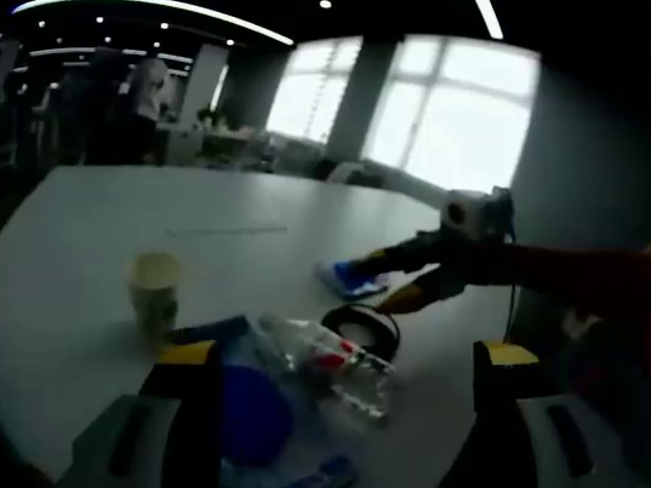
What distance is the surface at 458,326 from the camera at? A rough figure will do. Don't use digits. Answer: four hundred thirty-seven millimetres
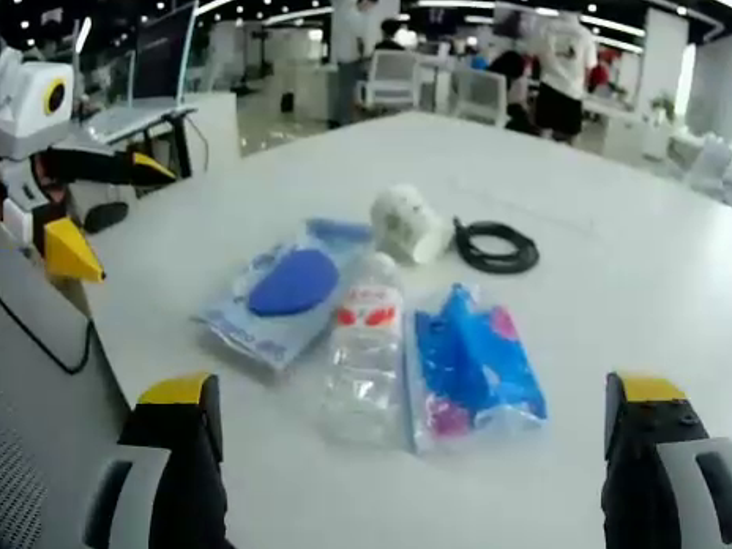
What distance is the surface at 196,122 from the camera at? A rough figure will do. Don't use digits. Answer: one thousand seven hundred one millimetres
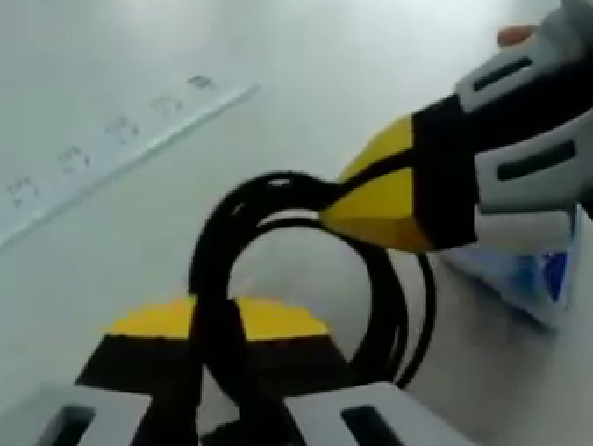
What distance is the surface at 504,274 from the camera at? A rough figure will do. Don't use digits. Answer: one hundred eighty-seven millimetres
